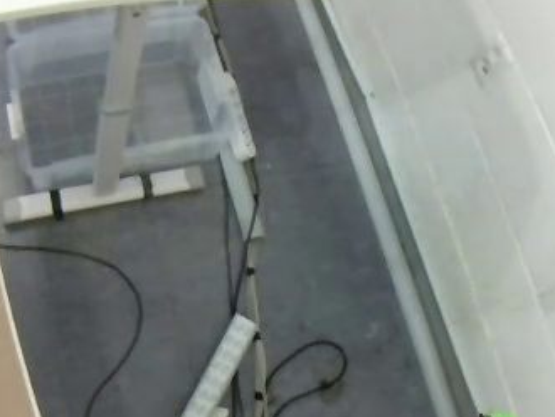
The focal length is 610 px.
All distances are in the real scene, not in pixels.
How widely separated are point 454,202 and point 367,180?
314 millimetres

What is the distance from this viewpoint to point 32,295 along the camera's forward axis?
1327 mm

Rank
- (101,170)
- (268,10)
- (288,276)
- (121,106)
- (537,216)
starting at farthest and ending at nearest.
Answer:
(268,10)
(288,276)
(101,170)
(537,216)
(121,106)

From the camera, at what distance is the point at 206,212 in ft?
5.002

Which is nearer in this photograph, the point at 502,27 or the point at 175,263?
the point at 502,27

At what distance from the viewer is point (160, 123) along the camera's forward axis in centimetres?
157.5

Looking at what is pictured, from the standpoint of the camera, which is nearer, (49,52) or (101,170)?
(101,170)

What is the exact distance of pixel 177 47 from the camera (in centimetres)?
165.1

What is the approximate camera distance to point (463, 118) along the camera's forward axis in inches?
53.92

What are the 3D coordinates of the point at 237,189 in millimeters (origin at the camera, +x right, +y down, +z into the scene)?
(-102, -50, 1566)

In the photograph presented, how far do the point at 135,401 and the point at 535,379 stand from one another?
0.920 metres

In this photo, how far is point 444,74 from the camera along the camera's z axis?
1.402 m

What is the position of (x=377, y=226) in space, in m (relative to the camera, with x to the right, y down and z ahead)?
(0.274, 0.047, 1.660)

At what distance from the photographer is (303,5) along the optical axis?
1.860 meters

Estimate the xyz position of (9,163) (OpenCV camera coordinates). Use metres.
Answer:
(-0.666, -0.123, 1.419)

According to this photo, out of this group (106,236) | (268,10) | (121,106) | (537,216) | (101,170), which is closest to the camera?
(121,106)

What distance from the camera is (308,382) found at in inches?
56.92

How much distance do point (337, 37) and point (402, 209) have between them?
22.45 inches

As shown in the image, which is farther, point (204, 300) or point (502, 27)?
point (204, 300)

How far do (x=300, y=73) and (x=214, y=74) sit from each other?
322 millimetres

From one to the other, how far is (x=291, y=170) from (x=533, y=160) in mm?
673

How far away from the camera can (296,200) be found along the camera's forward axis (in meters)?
1.620

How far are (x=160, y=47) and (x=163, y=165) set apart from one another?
0.369 meters
